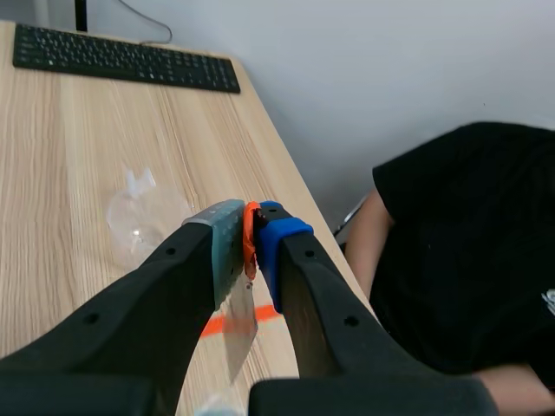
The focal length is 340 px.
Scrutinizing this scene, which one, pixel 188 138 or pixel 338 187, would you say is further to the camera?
pixel 338 187

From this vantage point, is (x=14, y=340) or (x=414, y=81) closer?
(x=14, y=340)

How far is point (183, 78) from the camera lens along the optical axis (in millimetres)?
711

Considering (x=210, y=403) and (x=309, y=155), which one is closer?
(x=210, y=403)

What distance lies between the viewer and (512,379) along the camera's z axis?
1.989 feet

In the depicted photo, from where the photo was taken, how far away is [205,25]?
836 millimetres

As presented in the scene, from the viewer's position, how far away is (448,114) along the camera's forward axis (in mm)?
802

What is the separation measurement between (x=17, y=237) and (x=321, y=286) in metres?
0.470

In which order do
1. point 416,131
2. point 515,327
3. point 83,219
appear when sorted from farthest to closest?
point 416,131, point 515,327, point 83,219

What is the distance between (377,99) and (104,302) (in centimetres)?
85.5

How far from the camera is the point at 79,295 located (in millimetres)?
394

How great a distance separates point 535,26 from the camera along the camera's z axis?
0.653 meters

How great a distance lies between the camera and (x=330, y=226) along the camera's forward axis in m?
1.141

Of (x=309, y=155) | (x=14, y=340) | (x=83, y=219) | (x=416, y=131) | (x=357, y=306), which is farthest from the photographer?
(x=309, y=155)

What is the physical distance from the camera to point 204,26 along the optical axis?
83.7 cm

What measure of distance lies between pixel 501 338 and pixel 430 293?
133mm

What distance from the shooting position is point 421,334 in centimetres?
64.4

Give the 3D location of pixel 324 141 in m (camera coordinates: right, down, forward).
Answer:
(0.116, -0.179, 0.946)

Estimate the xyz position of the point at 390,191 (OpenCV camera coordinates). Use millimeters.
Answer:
(228, -32, 717)

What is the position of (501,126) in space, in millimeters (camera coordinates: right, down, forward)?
(412, -151, 631)

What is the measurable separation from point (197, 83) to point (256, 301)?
19.12 inches

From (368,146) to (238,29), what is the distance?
439 mm

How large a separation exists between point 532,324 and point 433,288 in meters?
0.159
